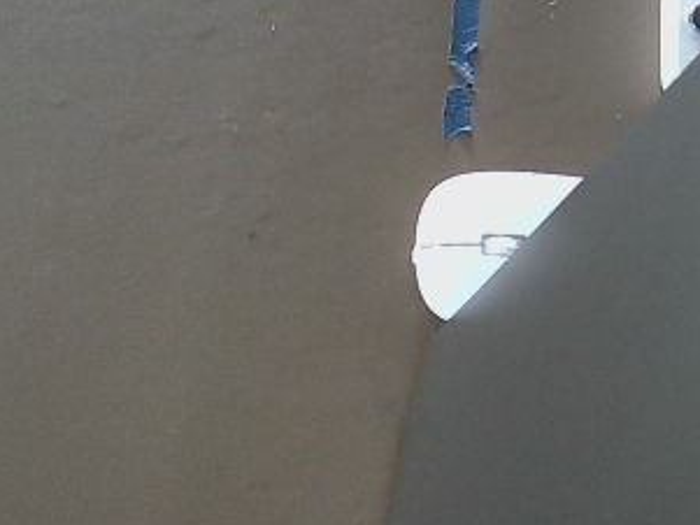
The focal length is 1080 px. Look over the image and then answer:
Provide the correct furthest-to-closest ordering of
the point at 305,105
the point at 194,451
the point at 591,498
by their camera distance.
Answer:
the point at 305,105
the point at 194,451
the point at 591,498

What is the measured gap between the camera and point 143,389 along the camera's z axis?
0.332 metres

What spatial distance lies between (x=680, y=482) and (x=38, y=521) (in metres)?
0.214

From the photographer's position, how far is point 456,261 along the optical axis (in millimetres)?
357

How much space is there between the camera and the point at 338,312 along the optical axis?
1.164 feet

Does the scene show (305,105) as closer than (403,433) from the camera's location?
No

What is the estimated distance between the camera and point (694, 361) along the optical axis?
0.530ft

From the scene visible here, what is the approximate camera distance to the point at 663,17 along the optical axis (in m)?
0.423

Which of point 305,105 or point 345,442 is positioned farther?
point 305,105

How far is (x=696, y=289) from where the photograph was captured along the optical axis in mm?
170

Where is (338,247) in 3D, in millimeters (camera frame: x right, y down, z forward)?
(-4, -5, 362)

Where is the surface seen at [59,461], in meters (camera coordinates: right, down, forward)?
(-0.084, 0.058, 0.320)

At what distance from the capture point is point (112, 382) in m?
0.331

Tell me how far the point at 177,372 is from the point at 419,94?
0.133m

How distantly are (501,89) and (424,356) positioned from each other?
0.356 feet

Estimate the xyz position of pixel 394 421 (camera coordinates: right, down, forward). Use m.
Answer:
(0.014, 0.052, 0.347)

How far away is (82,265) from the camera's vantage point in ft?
1.117

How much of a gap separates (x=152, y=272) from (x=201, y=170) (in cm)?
3.9

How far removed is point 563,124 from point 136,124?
6.02 inches

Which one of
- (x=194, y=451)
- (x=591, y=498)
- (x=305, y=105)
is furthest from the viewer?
(x=305, y=105)

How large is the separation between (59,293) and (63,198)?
1.22 inches

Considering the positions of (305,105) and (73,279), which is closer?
(73,279)

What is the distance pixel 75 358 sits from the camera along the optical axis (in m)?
0.331
